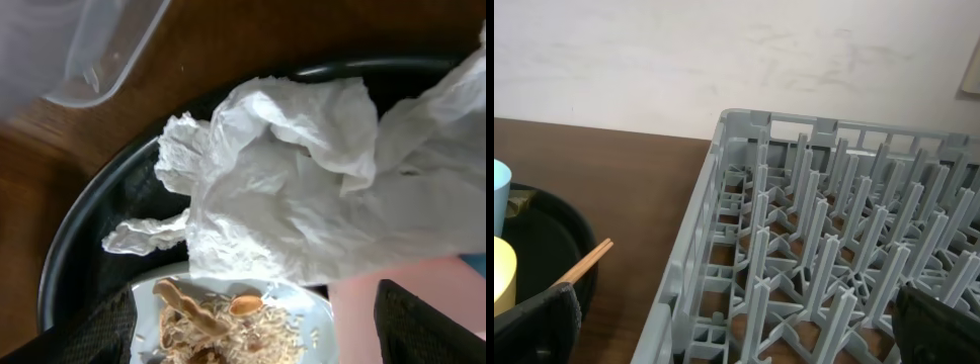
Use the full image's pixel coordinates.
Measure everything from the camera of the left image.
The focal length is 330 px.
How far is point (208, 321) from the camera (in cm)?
19.0
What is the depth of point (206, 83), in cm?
14.6
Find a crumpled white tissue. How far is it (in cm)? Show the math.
Position in the image: (340, 192)
Edge pixels: (323, 83), (351, 275)
Size in pixels = sqrt((351 - 323)^2 + (275 - 83)^2) = 194 px
Real size ≈ 7.7 cm
Depth = focal length * real size / size in pixels = 330 * 7.7 / 194 = 13.1 cm
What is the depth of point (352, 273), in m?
0.13
